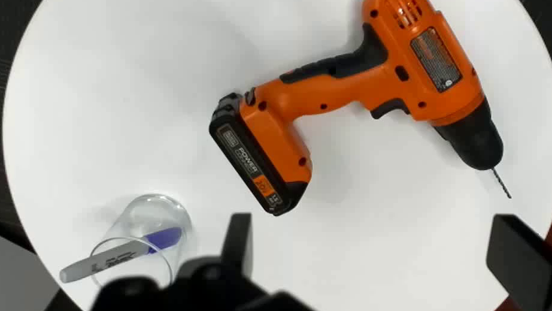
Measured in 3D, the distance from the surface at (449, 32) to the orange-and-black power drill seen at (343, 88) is 94 millimeters.
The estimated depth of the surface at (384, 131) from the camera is 445 millimeters.
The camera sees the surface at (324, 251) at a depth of 510 millimeters.
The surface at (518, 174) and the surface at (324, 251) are 226 millimeters apart.
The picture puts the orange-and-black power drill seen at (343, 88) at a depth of 373 millimeters.
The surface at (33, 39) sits 425 millimeters from the camera.
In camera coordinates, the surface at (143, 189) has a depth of 488 millimeters.
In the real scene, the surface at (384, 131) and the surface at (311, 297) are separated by 232 millimeters, point to point.
